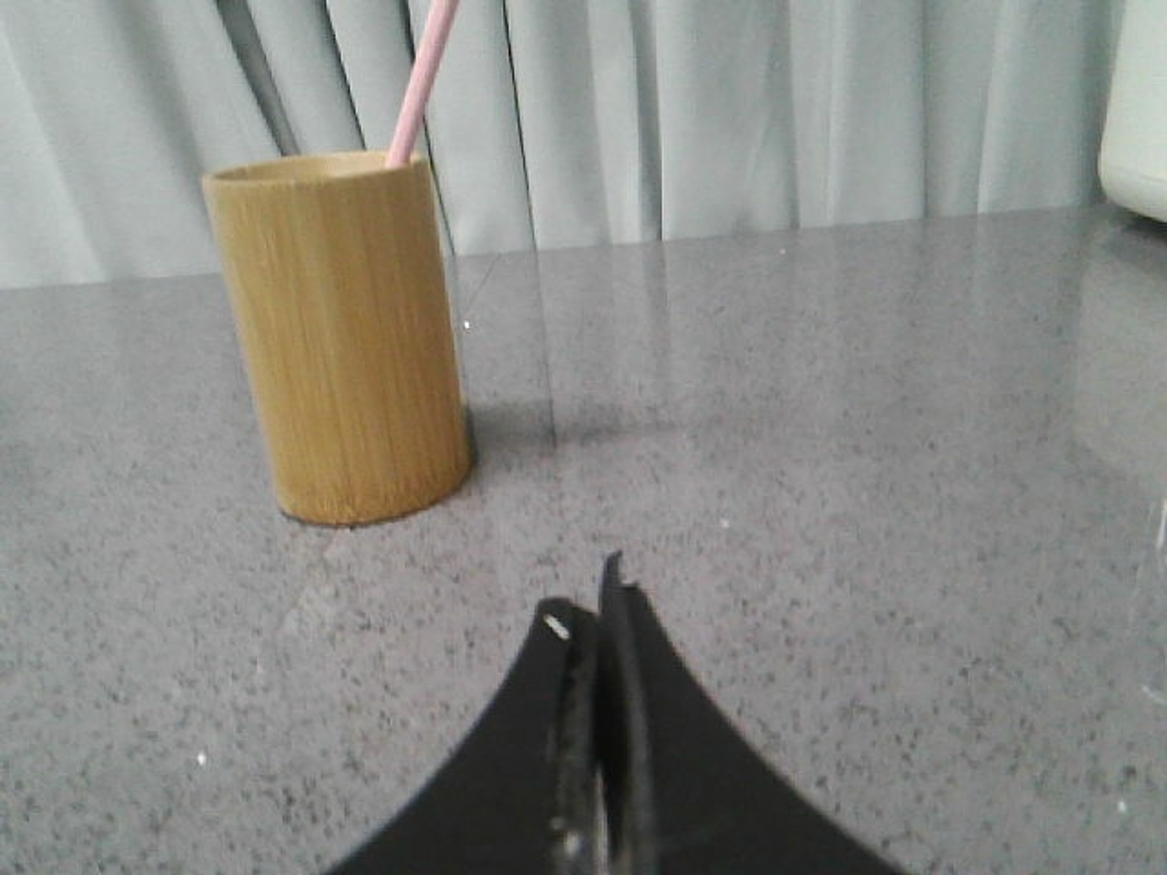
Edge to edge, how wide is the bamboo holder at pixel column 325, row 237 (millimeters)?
Around 77 mm
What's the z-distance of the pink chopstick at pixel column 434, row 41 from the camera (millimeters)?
Around 306 mm
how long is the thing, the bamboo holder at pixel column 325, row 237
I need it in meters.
Around 0.151 m
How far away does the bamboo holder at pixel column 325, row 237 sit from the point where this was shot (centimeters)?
Around 30.7 cm
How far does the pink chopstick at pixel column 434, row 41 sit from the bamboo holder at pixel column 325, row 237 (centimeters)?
Around 7.6 cm
